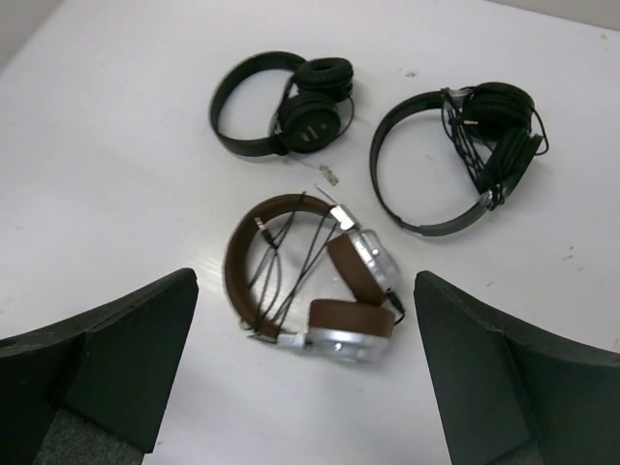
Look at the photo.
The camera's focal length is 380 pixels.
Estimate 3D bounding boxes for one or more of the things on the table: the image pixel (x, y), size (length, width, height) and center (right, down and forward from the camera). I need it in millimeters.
- brown headphones: [361, 329]; [177, 139, 74]; [-1, 38, 362] mm
- black headphones: [497, 129]; [185, 158, 66]; [154, -72, 379] mm
- black headphones: [307, 119]; [175, 151, 66]; [-40, -155, 441] mm

